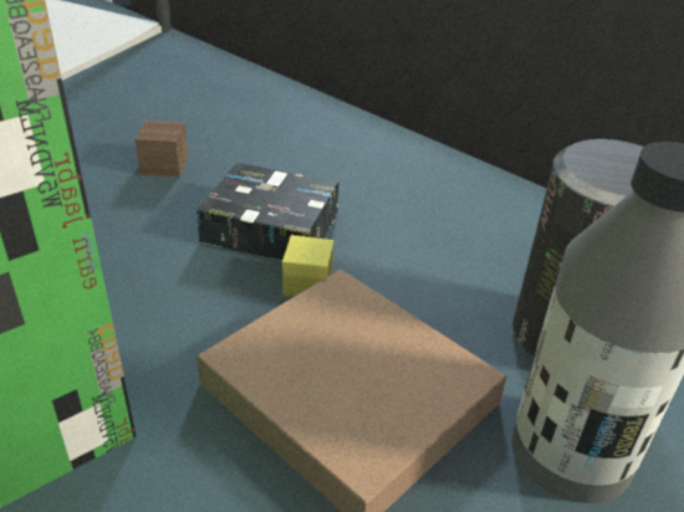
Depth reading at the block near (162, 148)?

Somewhere near 54.9cm.

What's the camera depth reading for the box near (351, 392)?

Depth: 36.4cm.

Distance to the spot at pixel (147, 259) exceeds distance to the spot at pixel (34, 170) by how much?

The spot at pixel (147, 259) is 22.5cm farther back.

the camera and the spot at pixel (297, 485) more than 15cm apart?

yes

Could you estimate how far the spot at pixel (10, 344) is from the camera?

The spot at pixel (10, 344) sits about 28.6cm away.

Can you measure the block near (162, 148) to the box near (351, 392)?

Just about 28.1cm.

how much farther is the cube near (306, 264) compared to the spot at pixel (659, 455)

The gap is 6.9cm.

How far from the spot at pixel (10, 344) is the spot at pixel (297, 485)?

The distance is about 14.8cm.

